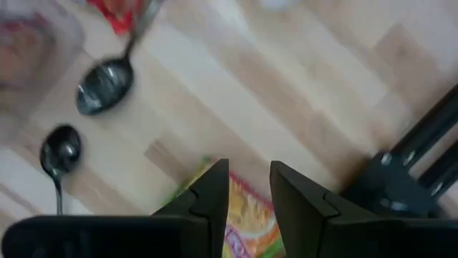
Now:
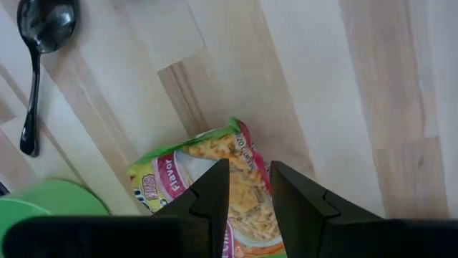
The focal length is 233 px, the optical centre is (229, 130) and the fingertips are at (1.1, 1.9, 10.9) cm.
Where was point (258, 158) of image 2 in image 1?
[234, 176]
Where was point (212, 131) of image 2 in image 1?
[193, 171]
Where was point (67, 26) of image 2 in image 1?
[72, 156]
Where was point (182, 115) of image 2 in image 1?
[170, 174]
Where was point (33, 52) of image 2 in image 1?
[56, 182]
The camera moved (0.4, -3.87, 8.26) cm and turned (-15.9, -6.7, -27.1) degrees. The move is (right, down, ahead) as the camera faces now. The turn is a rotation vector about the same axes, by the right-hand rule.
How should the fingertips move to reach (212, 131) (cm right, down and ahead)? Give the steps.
Same point in image 1: (193, 171)
Lens distortion: small
With the camera's turn undone = (193, 171) rotated by (15.9, 6.7, 27.1) degrees = (220, 94)
Parallax in y = 94 − 131 = -37 px
Pixels from centre = 94 − 130 = -36 px
Depth = (focal length × move down − pixels from centre × move ahead) ÷ parallax = (233 × (-3.87) − (-36) × 8.26) ÷ (-37) = (-901.71 − (-297.36)) ÷ (-37) = -604.35 ÷ (-37) = 16.3 cm
Right of the camera = (x − centre x) × depth ÷ focal length = (212 − 229) × 16.3 ÷ 233 = -1.2 cm
Down from the camera = (y − centre y) × depth ÷ focal length = (131 − 130) × 16.3 ÷ 233 = 0.1 cm
From the fingertips = (right, down, depth) − fingertips = (-1.2, 0.1, 16.3) − (1.1, 1.9, 10.9) = (-2.3, -1.8, 5.4) cm
Between the fingers? no
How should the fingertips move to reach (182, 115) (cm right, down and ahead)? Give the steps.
Same point in image 1: (170, 174)
Lens distortion: small
With the camera's turn undone = (170, 174) rotated by (15.9, 6.7, 27.1) degrees = (199, 86)
Parallax in y = 86 − 115 = -29 px
Pixels from centre = 86 − 130 = -44 px
Depth = (focal length × move down − pixels from centre × move ahead) ÷ parallax = (233 × (-3.87) − (-44) × 8.26) ÷ (-29) = (-901.71 − (-363.44)) ÷ (-29) = -538.27 ÷ (-29) = 18.6 cm
Right of the camera = (x − centre x) × depth ÷ focal length = (182 − 229) × 18.6 ÷ 233 = -3.8 cm
Down from the camera = (y − centre y) × depth ÷ focal length = (115 − 130) × 18.6 ÷ 233 = -1.2 cm
From the fingertips = (right, down, depth) − fingertips = (-3.8, -1.2, 18.6) − (1.1, 1.9, 10.9) = (-4.9, -3.1, 7.7) cm
Between the fingers? no
